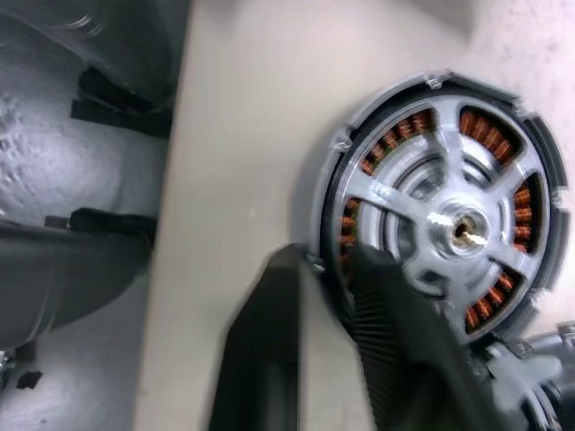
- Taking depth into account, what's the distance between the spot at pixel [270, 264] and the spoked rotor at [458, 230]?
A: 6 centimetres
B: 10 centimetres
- A
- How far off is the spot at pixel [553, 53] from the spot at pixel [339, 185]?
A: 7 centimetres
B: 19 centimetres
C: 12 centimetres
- C
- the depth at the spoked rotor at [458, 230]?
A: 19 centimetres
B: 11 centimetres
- B
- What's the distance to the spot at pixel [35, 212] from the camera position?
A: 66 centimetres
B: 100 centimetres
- A
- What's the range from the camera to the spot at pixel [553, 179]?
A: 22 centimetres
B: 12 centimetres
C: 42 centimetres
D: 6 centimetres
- B
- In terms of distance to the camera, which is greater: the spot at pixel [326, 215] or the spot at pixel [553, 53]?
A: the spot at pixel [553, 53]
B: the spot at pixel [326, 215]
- A
